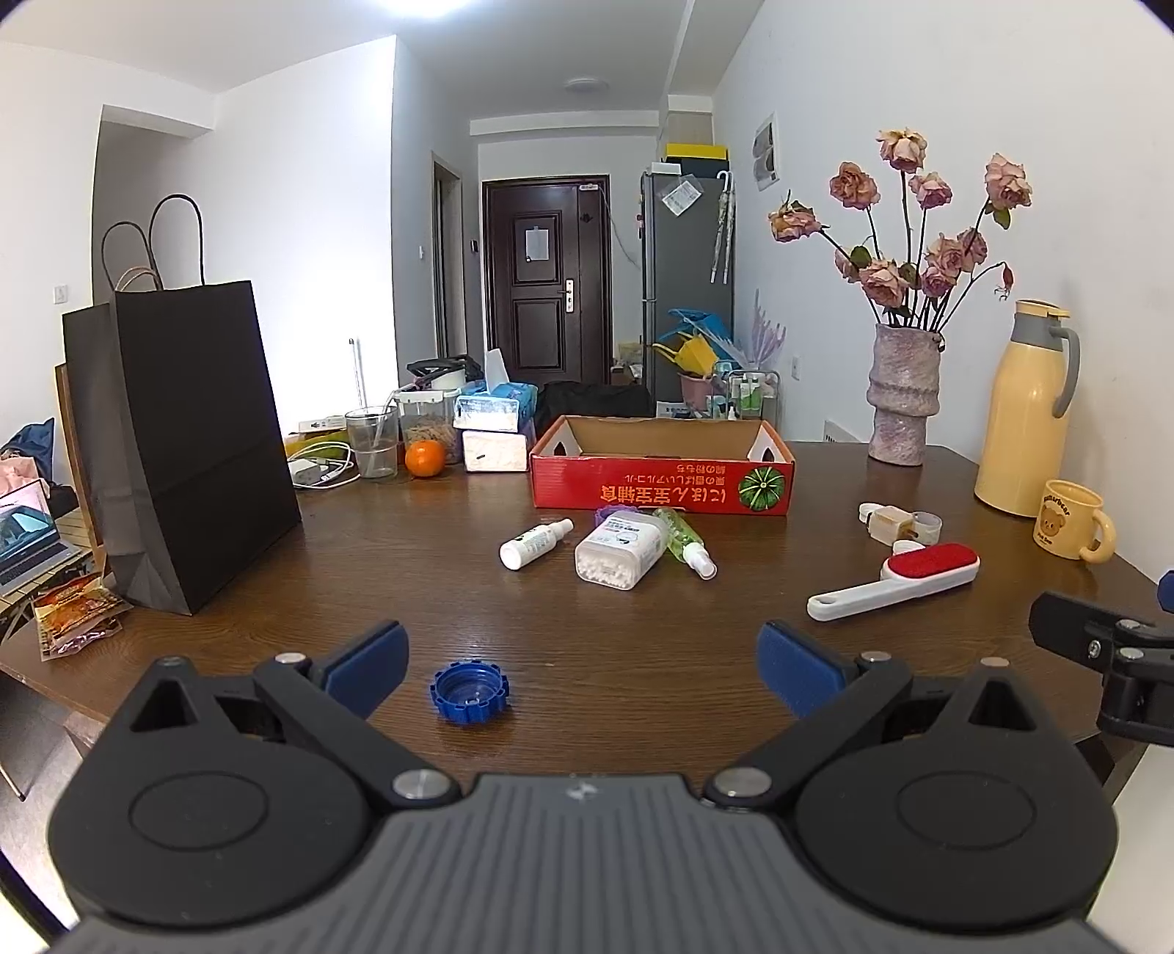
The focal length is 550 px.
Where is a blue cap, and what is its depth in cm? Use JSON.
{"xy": [470, 690], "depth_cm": 36.9}
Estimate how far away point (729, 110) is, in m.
2.76
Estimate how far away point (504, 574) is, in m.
0.54
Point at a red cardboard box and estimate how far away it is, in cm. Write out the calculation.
Pixel: (588, 461)
Opposite edges: (530, 461), (794, 468)
Size in the image = √((794 − 530)² + (468 − 461)²) = 264 px
Actual size ≈ 32.7 cm
Distance = focal length × actual size / size in the image = 550 × 32.7 / 264 = 68.1 cm
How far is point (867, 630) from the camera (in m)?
0.42
